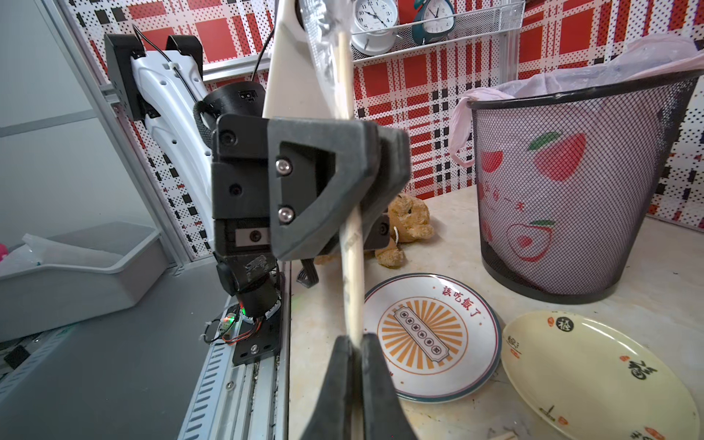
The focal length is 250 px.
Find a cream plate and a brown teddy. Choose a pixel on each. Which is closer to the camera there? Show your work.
Cream plate: pixel (433, 323), depth: about 36.4 cm
Brown teddy: pixel (409, 214), depth: about 53.9 cm
Depths: 36.4 < 53.9
Closer: cream plate
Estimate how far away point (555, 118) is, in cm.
26.5
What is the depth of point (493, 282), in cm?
42.1
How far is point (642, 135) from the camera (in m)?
0.254
